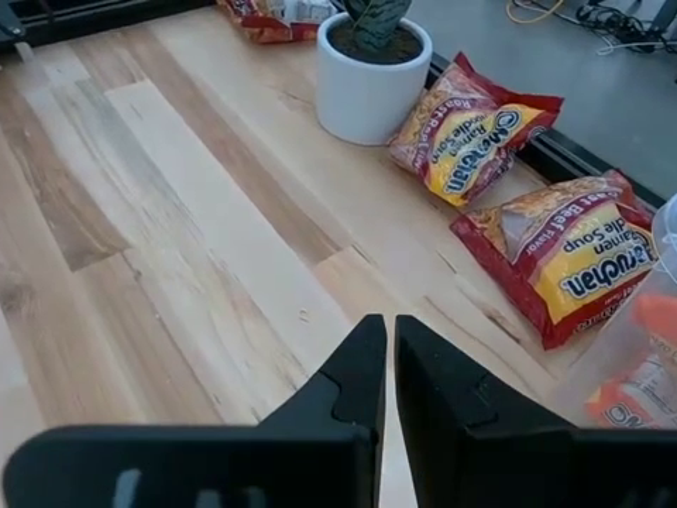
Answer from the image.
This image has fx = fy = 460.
| range to point x=628, y=353 | 218 millimeters |
| distance to point x=34, y=48 minus distance to point x=232, y=232 | 141 millimeters |
| closer: point x=412, y=178 or point x=645, y=47 | point x=412, y=178 |
| measured depth of point x=113, y=223 | 341 millimeters |
| point x=202, y=366 observed depth | 275 millimeters |
| distance point x=645, y=47 to point x=113, y=223 | 3228 millimeters |
